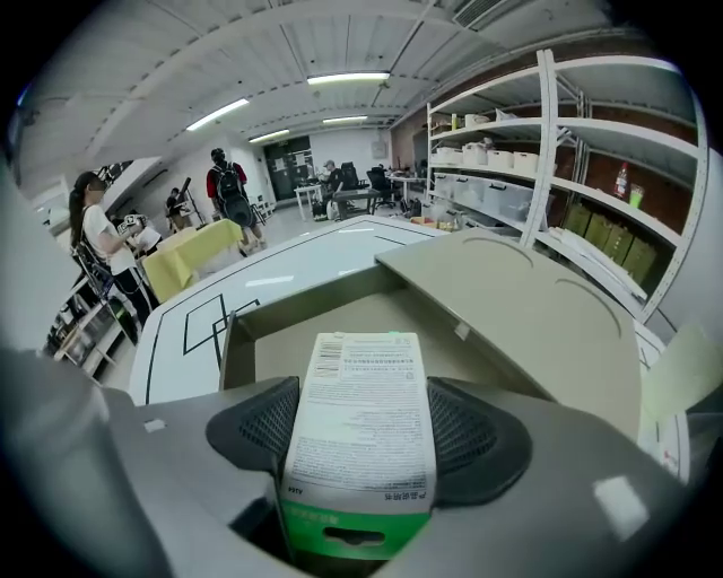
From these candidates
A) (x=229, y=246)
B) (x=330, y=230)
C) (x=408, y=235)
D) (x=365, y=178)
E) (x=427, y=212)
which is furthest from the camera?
(x=365, y=178)

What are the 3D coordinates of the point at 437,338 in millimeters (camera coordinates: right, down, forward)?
(64, 38, 134)

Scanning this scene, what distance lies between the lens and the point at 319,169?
179.85 inches

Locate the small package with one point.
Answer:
[362,419]

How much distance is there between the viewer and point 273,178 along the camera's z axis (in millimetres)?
4619

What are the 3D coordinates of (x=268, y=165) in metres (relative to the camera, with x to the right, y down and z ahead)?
(-3.061, -4.191, 4.403)

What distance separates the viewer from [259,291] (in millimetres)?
230

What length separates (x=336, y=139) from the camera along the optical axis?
4191mm

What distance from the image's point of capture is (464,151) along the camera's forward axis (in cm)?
145.1

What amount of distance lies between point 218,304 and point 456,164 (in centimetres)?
256.1

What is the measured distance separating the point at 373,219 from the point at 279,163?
20.459 ft

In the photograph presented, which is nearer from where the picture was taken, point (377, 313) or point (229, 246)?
point (377, 313)

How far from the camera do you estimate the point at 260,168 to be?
4246 millimetres

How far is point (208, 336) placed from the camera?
164 mm

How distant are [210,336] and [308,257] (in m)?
0.201

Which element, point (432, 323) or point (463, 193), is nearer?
point (432, 323)

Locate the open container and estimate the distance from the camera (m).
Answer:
[240,340], 0.125 m

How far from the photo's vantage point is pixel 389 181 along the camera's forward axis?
405.2 centimetres

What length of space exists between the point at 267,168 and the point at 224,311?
6.578 m
